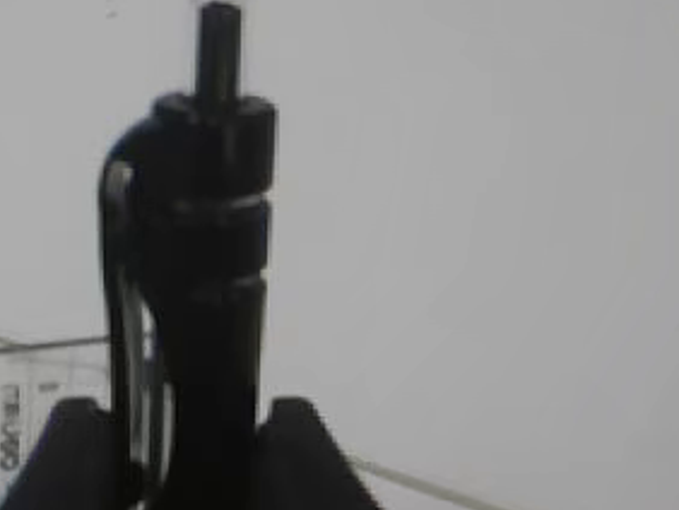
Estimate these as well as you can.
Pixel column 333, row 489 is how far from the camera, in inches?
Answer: 3.9 in
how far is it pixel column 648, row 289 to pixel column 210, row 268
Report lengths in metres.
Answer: 0.283 m
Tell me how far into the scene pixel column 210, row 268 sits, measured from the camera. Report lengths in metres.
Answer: 0.106 m
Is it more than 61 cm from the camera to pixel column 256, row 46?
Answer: no
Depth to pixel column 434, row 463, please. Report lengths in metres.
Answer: 0.320 m
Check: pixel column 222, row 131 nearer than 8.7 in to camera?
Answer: yes
